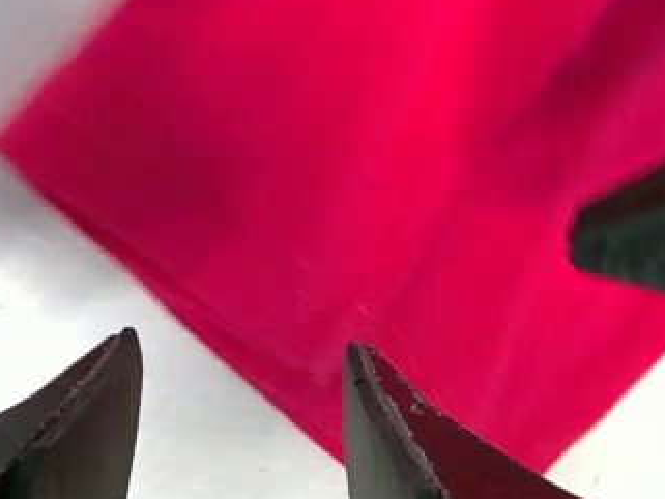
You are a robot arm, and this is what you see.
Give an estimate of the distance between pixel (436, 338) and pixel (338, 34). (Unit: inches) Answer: Roughly 3.6 in.
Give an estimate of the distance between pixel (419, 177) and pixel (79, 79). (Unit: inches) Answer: Roughly 3.6 in.
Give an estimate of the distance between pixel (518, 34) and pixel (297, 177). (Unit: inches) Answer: Roughly 2.7 in.
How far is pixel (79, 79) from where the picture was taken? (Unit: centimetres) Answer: 17.0 cm, roughly.
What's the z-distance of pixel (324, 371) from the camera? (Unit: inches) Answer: Estimated at 8.8 in.
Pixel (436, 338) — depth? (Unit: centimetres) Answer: About 23.5 cm from the camera.
